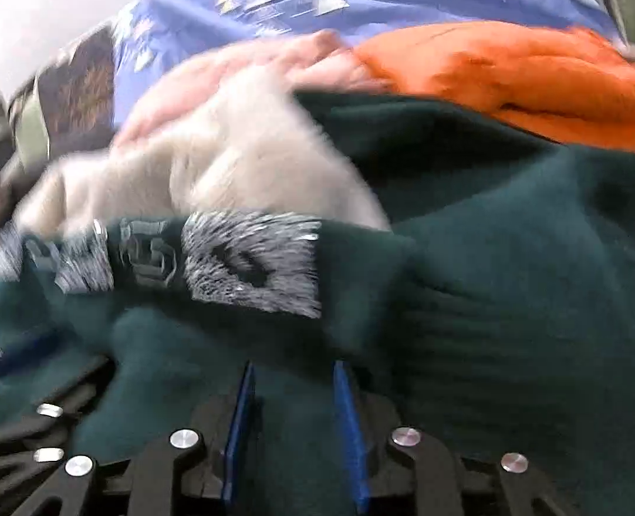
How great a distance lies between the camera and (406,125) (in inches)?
6.81

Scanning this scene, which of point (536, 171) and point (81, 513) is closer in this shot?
point (81, 513)

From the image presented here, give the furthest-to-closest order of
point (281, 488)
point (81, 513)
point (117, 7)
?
point (117, 7), point (281, 488), point (81, 513)

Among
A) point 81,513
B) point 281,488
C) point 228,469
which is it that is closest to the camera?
point 81,513

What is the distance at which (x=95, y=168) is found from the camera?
0.18 metres

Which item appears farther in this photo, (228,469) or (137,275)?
(137,275)

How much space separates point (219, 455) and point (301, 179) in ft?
0.34

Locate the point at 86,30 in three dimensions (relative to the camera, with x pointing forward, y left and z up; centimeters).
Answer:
(95.3, 86.1, 89.3)

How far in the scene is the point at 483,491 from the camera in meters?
0.06

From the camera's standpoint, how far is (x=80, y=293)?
0.467 feet

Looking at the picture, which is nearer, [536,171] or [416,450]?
[416,450]

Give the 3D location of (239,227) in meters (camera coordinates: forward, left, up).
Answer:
(0.114, 0.025, 0.010)

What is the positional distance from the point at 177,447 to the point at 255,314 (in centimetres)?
5.6

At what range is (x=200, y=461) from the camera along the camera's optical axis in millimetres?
69

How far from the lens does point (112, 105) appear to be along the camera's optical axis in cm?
95.6

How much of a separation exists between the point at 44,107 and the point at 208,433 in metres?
1.53

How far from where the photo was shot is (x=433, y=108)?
0.17m

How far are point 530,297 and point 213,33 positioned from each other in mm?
1021

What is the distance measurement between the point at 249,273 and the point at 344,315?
0.03m

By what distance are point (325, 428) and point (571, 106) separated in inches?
9.01

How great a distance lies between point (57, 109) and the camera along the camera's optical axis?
99.8 centimetres

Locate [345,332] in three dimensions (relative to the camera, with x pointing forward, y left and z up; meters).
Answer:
(0.111, -0.009, -0.023)

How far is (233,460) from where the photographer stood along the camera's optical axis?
2.76 inches
